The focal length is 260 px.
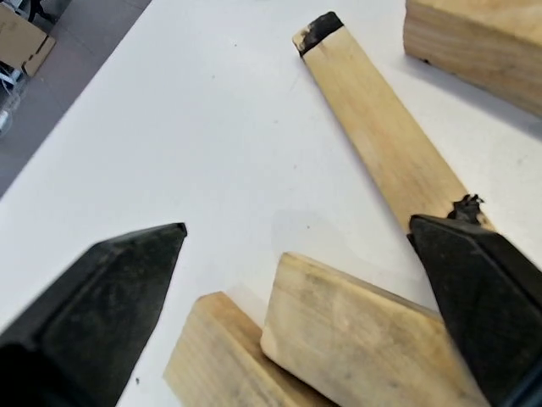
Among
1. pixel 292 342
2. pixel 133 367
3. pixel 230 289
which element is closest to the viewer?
pixel 133 367

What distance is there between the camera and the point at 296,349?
3.80 inches

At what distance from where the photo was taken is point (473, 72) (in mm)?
105

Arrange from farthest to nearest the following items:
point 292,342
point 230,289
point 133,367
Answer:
point 230,289 > point 292,342 > point 133,367

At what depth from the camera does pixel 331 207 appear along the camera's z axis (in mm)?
124

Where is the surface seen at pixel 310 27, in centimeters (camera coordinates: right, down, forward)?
(1.3, -10.4, 14.2)

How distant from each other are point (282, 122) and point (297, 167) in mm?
32

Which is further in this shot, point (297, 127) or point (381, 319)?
point (297, 127)

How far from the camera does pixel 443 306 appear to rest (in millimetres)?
74

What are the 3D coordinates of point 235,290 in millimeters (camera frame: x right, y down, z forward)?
(-27, 39, 135)

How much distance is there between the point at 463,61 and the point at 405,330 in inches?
4.27

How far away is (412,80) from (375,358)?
121 millimetres

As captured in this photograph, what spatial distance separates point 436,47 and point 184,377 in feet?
0.603

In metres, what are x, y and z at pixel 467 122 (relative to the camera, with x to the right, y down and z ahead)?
(0.075, -0.039, 0.107)

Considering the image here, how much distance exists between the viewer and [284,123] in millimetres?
148

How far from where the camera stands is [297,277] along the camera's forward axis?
0.102 m

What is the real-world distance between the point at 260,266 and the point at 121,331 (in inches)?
2.92

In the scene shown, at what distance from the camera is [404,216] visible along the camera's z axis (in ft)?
0.329

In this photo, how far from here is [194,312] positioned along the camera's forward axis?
0.123 metres

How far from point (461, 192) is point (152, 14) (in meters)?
0.303

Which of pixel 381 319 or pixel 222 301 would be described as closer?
pixel 381 319

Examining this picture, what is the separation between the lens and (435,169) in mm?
100
